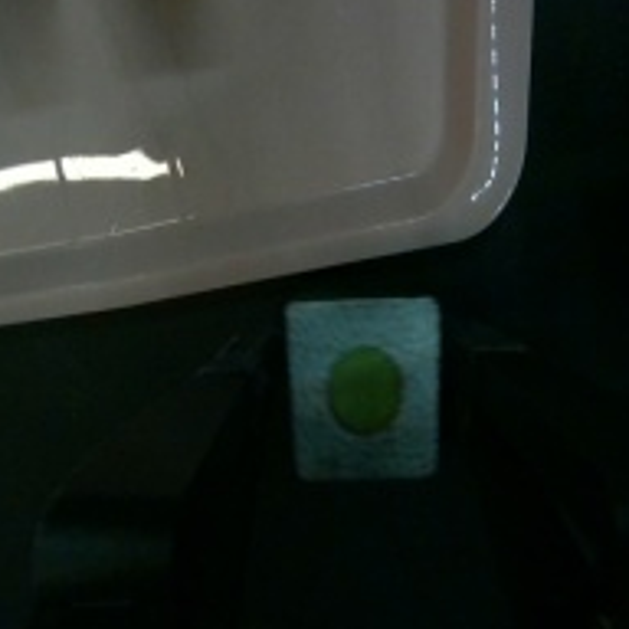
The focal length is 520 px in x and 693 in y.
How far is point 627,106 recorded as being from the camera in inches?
4.96

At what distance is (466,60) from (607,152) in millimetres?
43

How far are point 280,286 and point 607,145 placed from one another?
3.59 inches

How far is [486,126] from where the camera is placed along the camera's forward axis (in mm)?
124

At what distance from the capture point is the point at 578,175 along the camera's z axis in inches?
5.15

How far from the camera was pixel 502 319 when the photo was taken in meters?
0.141

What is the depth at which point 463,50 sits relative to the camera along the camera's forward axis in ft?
0.401

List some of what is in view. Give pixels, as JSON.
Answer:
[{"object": "pink plate", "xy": [211, 178]}]

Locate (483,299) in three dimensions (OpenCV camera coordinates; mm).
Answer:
(47, -3, 140)

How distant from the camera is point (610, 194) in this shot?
0.431 ft

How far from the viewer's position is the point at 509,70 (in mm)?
121

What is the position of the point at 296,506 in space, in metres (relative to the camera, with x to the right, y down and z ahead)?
(-0.006, 0.045, 0.164)

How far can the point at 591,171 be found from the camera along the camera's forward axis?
13.0 cm
